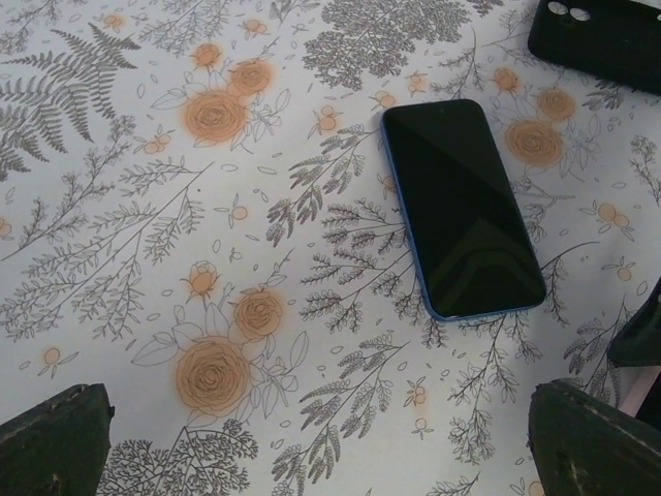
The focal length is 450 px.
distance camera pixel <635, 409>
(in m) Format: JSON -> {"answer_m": 0.245}
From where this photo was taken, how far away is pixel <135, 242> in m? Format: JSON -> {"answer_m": 0.265}
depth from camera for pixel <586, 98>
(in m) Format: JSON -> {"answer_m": 0.332}
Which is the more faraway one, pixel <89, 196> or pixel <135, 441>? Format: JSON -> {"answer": "pixel <89, 196>"}
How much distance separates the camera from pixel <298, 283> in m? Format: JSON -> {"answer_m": 0.262}
